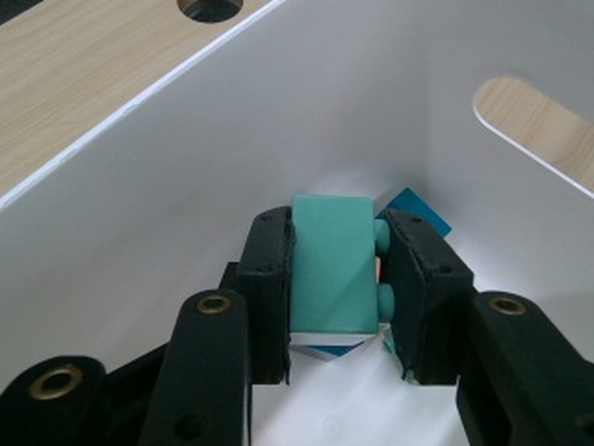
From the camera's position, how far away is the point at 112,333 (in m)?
0.140

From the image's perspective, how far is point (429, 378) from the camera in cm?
7.6

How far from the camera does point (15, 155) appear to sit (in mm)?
245

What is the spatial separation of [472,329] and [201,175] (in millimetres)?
88

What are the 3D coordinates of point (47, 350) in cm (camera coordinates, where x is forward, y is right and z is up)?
(11.3, -7.0, -3.6)

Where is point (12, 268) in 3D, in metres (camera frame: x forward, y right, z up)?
(0.085, -0.060, -0.010)

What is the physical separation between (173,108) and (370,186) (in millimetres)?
142

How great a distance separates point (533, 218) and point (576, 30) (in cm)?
8.6

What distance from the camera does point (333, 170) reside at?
0.659 ft

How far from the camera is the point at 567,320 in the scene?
8.02 inches

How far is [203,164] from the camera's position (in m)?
0.121

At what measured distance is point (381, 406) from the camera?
0.647 feet

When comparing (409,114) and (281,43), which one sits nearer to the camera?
(281,43)

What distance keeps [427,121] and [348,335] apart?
0.128 m

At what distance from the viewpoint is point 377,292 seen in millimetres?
90

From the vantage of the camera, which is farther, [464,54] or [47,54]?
[47,54]

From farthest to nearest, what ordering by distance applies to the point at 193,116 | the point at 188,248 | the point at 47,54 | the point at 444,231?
1. the point at 47,54
2. the point at 444,231
3. the point at 188,248
4. the point at 193,116

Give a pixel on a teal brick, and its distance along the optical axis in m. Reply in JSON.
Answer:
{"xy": [333, 266], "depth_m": 0.090}
